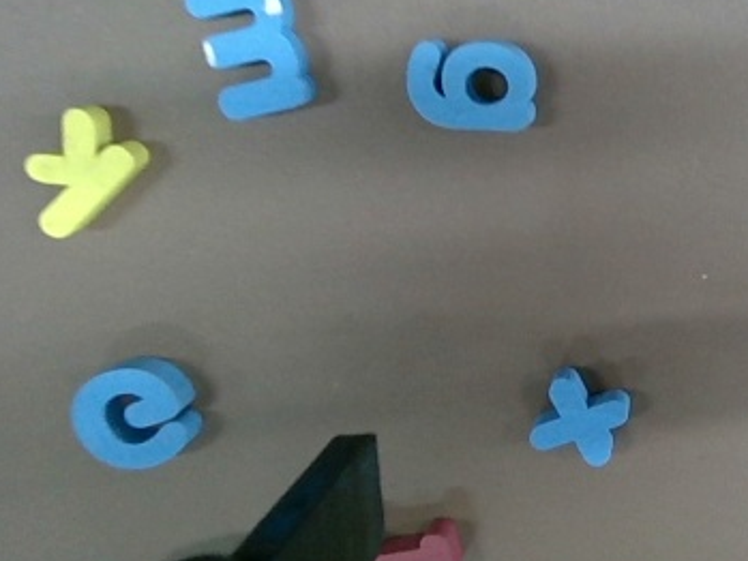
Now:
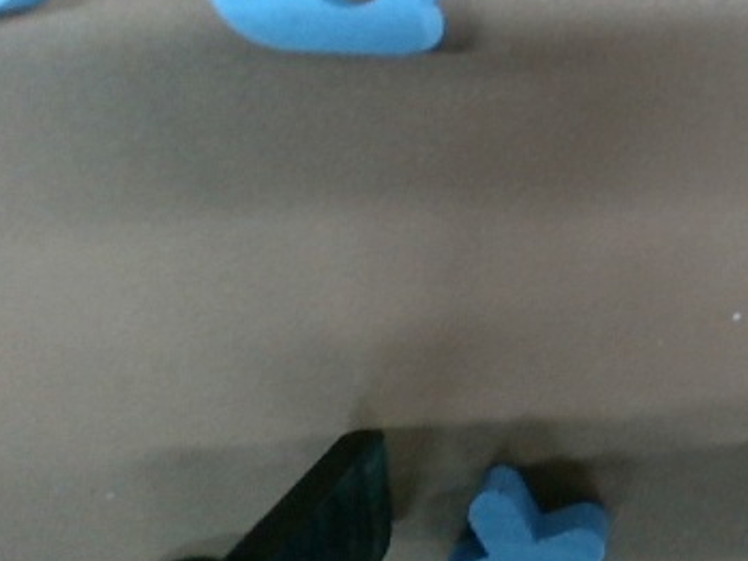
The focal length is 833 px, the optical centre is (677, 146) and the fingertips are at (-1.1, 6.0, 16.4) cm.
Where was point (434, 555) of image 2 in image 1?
[528, 418]
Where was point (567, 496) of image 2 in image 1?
[604, 384]
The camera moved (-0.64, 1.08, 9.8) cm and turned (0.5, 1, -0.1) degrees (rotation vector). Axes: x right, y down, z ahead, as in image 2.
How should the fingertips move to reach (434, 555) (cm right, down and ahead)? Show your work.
Same point in image 1: (528, 418)
Lens distortion: small
With the camera's turn undone = (528, 418) rotated by (-0.5, -1, 0.1) degrees = (512, 427)
Shift in y = 427 - 555 = -128 px
Pixels from centre = 427 - 146 = 281 px
Depth = (focal length · move down - pixels from centre · move ahead) / shift = (833 · 1.08 - 281 · 9.8) / (-128) = (899.64 - 2753.8) / (-128) = -1854.16 / (-128) = 14.5 cm
Right of the camera = (x - centre x) · depth / focal length = (434 - 677) · 14.5 / 833 = -4.2 cm
Down from the camera = (y - centre y) · depth / focal length = (555 - 146) · 14.5 / 833 = 7.1 cm
From the fingertips = (right, down, depth) - fingertips = (-4.2, 7.1, 14.5) - (-1.1, 6.0, 16.4) = (-3.1, 1.1, -1.9) cm
Between the fingers? maybe
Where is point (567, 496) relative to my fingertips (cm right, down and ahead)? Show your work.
Same point in image 1: (604, 384)
Lens distortion: small
With the camera's turn undone = (604, 384) rotated by (-0.5, -1, 0.1) degrees = (589, 392)
Shift in y = 392 - 496 = -104 px
Pixels from centre = 392 - 146 = 246 px
Depth = (focal length · move down - pixels from centre · move ahead) / shift = (833 · 1.08 - 246 · 9.8) / (-104) = (899.64 - 2410.8) / (-104) = -1511.16 / (-104) = 14.5 cm
Right of the camera = (x - centre x) · depth / focal length = (567 - 677) · 14.5 / 833 = -1.9 cm
Down from the camera = (y - centre y) · depth / focal length = (496 - 146) · 14.5 / 833 = 6.1 cm
From the fingertips = (right, down, depth) - fingertips = (-1.9, 6.1, 14.5) - (-1.1, 6.0, 16.4) = (-0.8, 0.1, -1.9) cm
Between the fingers? yes
